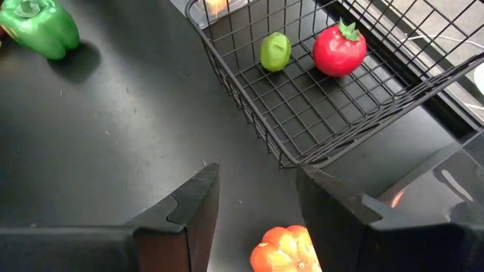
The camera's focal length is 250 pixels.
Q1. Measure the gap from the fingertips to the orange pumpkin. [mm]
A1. 154 millimetres

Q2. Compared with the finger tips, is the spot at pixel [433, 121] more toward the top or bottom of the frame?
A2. top

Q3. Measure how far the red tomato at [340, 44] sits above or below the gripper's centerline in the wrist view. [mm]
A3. 54 millimetres up

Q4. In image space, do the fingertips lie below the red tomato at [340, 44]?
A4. yes

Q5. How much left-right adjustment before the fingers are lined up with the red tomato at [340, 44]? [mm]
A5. 117 millimetres to the right

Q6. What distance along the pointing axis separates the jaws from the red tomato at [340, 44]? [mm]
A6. 243 millimetres

